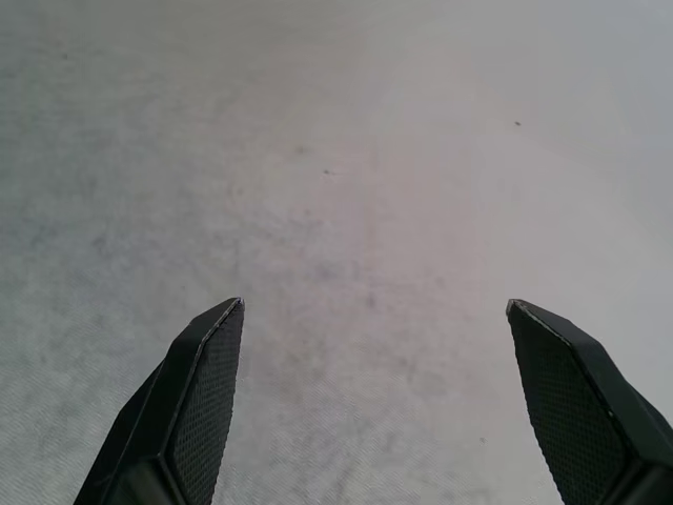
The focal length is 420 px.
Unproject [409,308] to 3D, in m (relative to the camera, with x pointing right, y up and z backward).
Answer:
(0.032, -0.025, -0.171)

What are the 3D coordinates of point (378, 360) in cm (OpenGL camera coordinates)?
(1.8, -4.3, -16.0)

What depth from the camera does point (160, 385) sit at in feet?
0.230

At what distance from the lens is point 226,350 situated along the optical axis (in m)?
0.089

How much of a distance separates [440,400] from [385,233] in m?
0.072

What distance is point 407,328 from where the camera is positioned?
0.550ft

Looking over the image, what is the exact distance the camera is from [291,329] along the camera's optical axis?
0.157 m

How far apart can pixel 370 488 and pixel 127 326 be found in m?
0.099

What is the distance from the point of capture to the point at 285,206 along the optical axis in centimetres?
18.0

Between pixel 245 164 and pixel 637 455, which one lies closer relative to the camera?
pixel 637 455

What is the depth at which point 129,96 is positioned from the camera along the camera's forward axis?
0.191m

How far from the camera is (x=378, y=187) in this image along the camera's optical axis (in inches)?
7.77

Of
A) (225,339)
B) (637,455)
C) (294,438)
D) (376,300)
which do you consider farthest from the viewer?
(376,300)

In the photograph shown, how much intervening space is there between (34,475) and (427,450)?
12.3 cm

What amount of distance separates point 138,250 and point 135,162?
4.2cm

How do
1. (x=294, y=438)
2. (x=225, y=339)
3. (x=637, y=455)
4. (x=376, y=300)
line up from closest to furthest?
(x=637, y=455)
(x=225, y=339)
(x=294, y=438)
(x=376, y=300)

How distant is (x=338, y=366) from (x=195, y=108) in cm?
13.6

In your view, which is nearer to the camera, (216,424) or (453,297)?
(216,424)

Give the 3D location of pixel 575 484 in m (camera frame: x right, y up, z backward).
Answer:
(0.043, -0.042, -0.073)

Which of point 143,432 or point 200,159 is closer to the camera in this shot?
point 143,432

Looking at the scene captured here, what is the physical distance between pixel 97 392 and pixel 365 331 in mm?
95

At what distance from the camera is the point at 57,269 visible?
0.475 feet

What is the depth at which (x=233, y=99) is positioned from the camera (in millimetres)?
206
